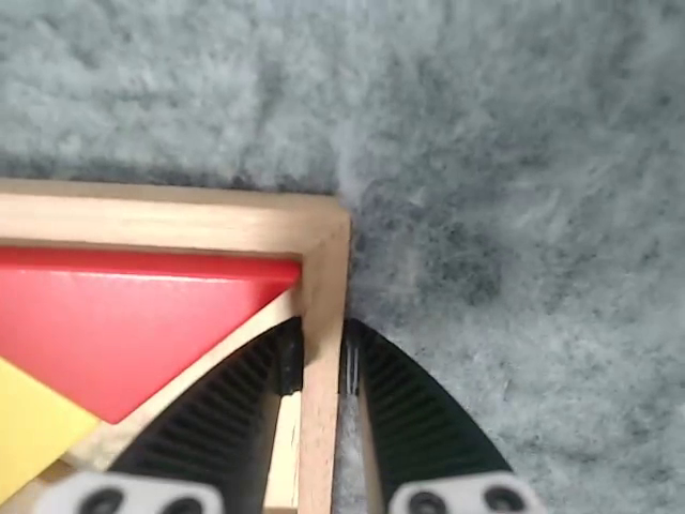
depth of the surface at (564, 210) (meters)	0.11
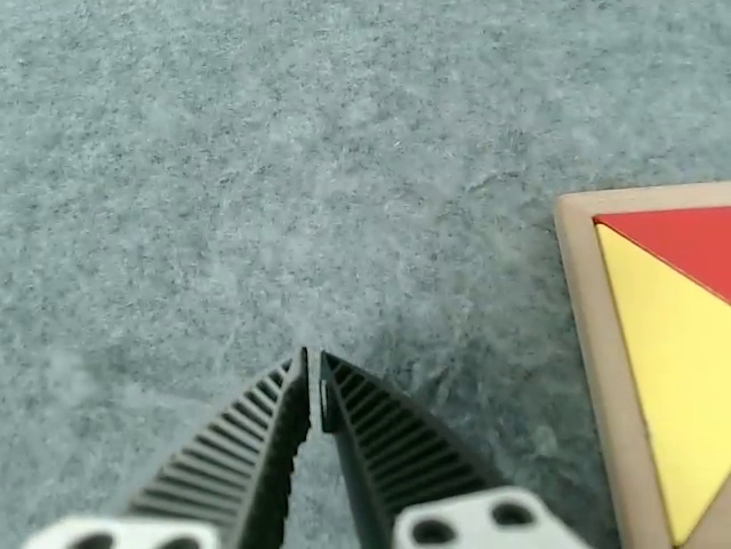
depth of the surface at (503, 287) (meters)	0.18
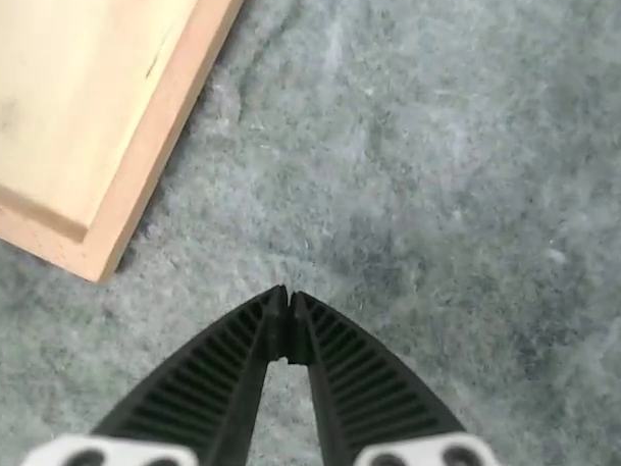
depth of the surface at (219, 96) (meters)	0.15
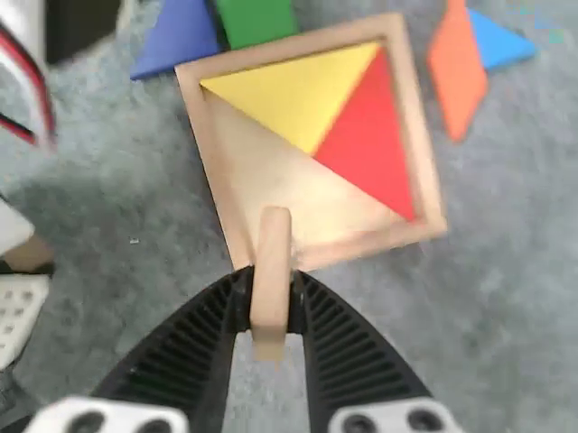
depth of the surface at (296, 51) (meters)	0.22
